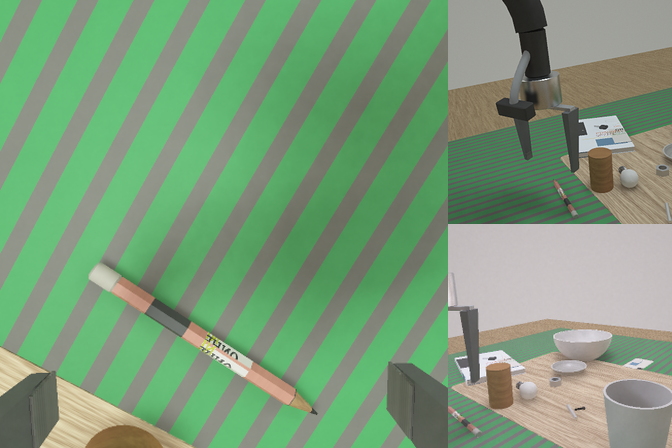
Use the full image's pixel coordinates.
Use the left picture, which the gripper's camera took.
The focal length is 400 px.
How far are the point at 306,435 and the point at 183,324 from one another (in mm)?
92

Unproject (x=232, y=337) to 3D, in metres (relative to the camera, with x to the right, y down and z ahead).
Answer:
(0.004, 0.059, 0.207)

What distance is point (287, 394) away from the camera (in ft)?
0.65

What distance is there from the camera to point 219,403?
0.21m

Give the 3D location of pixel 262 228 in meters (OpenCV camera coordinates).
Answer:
(0.020, 0.002, 0.202)

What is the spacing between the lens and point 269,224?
201 millimetres

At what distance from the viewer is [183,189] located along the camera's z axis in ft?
0.66

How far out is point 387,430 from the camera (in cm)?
21.1

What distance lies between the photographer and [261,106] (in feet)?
0.65

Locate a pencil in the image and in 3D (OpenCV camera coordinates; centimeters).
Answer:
[197, 336], at (-1.3, 5.6, 19.7)

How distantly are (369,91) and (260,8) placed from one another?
6.5 centimetres

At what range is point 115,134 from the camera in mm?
198

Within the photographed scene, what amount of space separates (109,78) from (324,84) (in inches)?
4.10

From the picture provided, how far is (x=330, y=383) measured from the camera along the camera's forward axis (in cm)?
20.9
